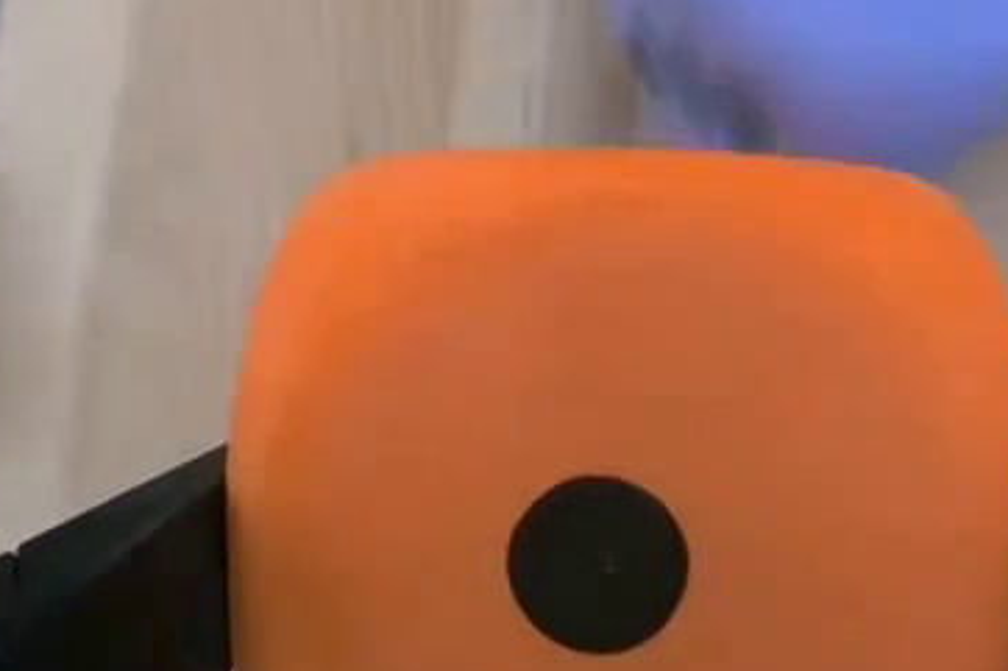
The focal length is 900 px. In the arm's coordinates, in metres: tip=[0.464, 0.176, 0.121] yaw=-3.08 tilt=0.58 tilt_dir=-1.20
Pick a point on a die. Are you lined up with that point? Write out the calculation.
Die: at (630, 477)
Where the gripper would land: (601, 475)
Gap right in the image ≈ 0.006 m
Gap up in the image ≈ 0.000 m
Image right, in the arm's axes = (cos(yaw), sin(yaw)) = (cos(-3.08), sin(-3.08)) = (-0.998, -0.062)
Image up, in the arm's axes = (-sin(yaw), cos(yaw)) = (0.062, -0.998)
Move = gap right × image right + gap up × image up = 0.006 × (-0.998, -0.062) + 0.000 × (0.062, -0.998) = (-0.006, 0.000) m
New position = tip + move = (0.464, 0.176) + (-0.006, 0.000) = (0.458, 0.176) m
Distance to move = √((-0.006)² + 0.000²) = 0.006 m
Lined up (within 0.02 m)? 0.006 < 0.02, so yes
